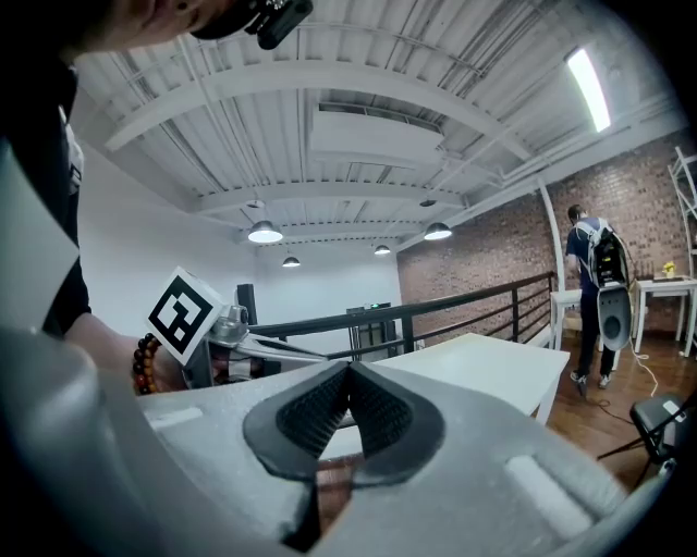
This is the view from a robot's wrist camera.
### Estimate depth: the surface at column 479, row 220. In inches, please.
119.5 in

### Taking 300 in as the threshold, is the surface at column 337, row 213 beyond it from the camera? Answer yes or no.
no

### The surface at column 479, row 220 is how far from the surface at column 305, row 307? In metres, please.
5.753 m

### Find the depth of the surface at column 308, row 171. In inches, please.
88.6 in

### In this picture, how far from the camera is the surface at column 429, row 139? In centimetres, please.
140.6 cm

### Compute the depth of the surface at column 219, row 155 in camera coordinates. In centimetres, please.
147.7 cm

